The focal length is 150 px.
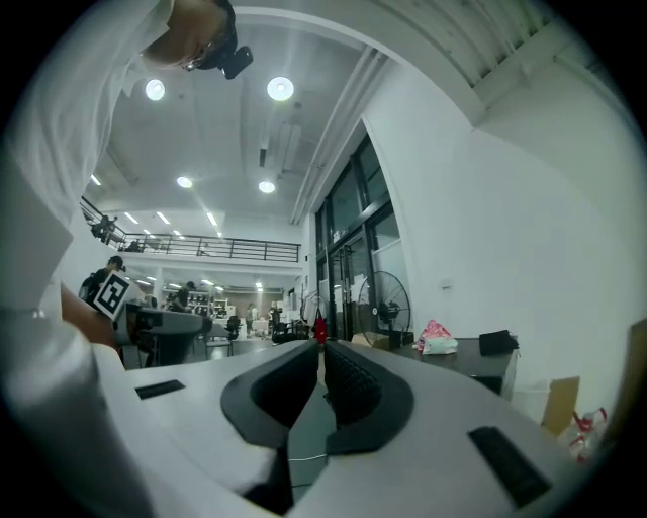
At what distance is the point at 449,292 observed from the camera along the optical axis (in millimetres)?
1064

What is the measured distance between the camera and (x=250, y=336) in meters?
5.201

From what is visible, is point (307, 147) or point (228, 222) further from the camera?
point (228, 222)

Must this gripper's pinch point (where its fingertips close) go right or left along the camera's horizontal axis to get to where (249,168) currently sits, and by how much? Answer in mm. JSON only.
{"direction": "left", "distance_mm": 2384}

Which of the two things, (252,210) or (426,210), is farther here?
(252,210)

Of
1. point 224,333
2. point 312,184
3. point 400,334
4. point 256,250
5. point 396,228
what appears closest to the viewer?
point 400,334

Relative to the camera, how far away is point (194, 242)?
470.9 centimetres

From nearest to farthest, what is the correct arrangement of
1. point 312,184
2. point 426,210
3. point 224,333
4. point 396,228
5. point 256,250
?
point 426,210
point 396,228
point 224,333
point 312,184
point 256,250

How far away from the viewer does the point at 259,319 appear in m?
5.574

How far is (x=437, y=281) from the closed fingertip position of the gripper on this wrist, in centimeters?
149.1

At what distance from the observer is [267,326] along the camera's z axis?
5.542 m

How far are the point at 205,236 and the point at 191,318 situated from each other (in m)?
6.463

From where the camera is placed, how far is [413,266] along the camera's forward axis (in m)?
1.437

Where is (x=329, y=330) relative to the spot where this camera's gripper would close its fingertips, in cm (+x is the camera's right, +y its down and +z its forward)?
(13.1, 169.5, 363.6)

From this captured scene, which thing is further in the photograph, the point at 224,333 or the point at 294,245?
the point at 294,245

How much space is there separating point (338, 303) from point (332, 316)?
0.423m

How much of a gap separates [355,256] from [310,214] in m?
3.190

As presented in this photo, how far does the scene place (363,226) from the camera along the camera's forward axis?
2758mm

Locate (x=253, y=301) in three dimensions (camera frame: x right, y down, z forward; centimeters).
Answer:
(-285.8, 159.3, 573.3)

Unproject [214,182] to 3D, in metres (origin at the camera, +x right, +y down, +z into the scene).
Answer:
(-3.839, -2.805, 4.333)

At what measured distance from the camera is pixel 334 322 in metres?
3.696

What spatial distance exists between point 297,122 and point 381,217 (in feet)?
10.536

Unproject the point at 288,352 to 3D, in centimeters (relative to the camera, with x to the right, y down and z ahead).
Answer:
(-2.3, 5.9, 9.1)

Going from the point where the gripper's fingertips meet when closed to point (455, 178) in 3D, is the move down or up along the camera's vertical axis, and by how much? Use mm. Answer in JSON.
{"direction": "up", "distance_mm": 791}

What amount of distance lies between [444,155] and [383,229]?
1474 millimetres

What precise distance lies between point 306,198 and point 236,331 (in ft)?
17.037

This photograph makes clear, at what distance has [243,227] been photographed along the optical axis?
560.8cm
